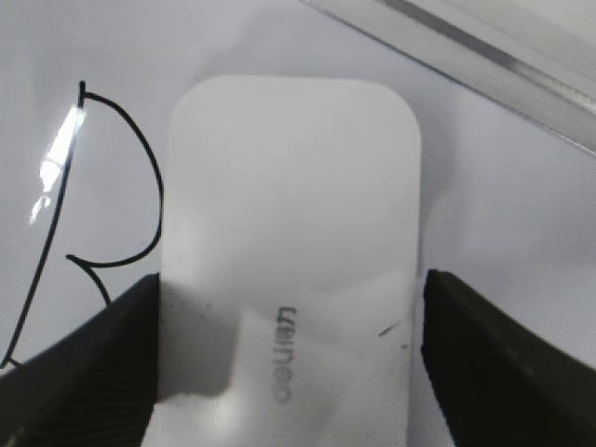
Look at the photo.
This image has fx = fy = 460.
I need the actual distance from the spot at <473, 92> to the spot at <175, 426>, not the on-screen one. Measure in cm. Leave out the unit.
12.1

distance camera the spot at <175, 426>
Measure in cm. Leave out the unit.
10.8

Figure out whether the spot at <406, 114> or the spot at <580, 23> is nearer the camera.
spot at <406, 114>

Can you tell how far the spot at <131, 279> is from the camera in cm? Leave out the unit.
15.2

Determine whether the spot at <191, 107> is located at a distance greater than 5 centimetres from the camera.
yes

